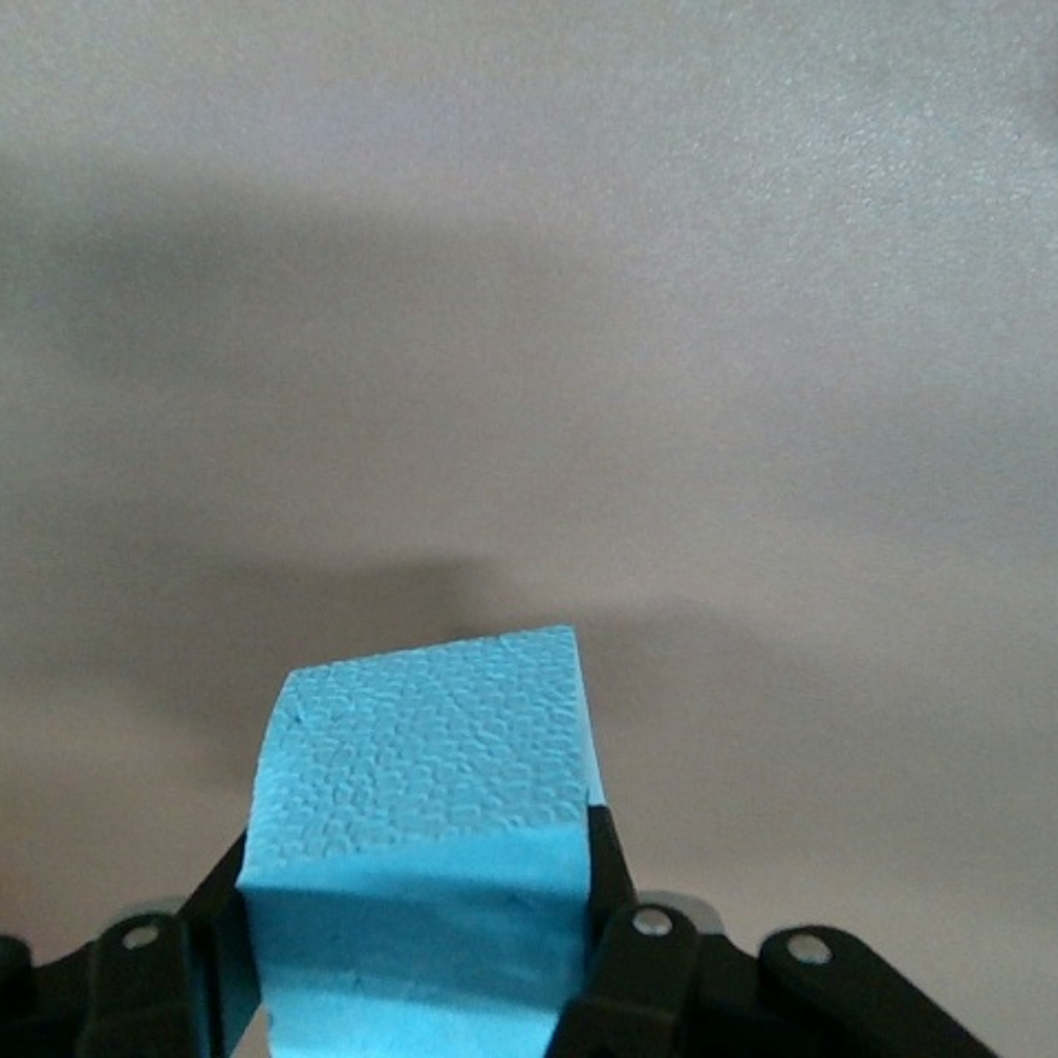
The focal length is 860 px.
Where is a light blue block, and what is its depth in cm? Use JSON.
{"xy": [417, 880], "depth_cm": 11.9}
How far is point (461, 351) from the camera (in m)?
0.199
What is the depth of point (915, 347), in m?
0.190
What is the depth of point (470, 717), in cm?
14.3
